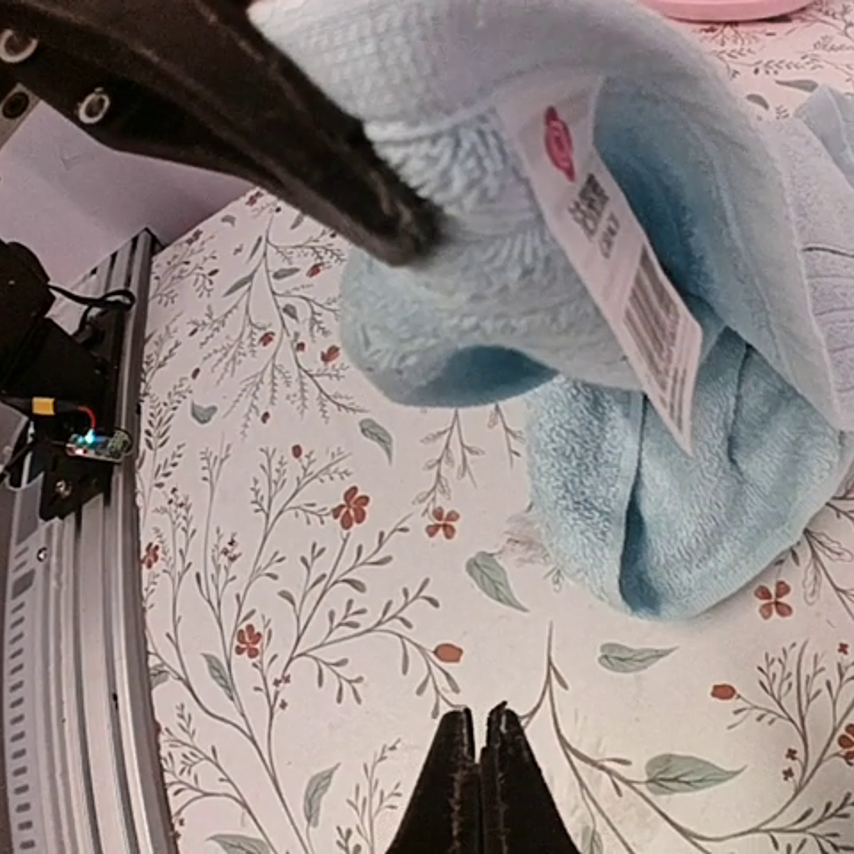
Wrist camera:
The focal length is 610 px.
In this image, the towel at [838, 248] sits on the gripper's right.
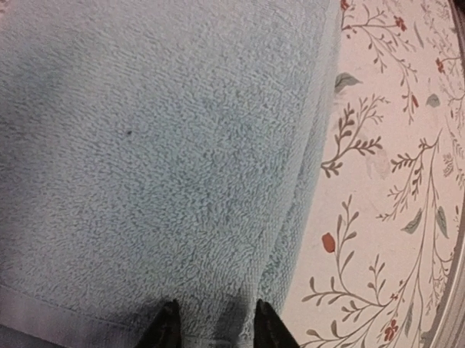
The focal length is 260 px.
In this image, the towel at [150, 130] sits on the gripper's left.
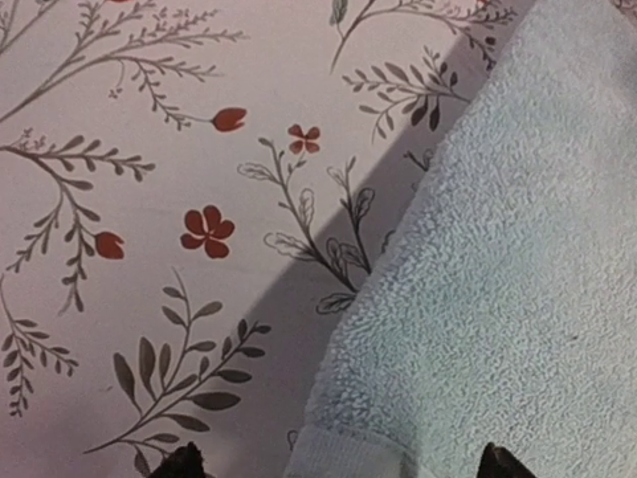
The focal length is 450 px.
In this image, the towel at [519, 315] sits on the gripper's right.
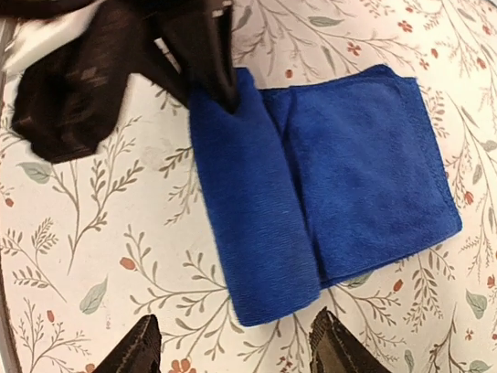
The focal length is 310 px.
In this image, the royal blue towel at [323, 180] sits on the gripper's right.
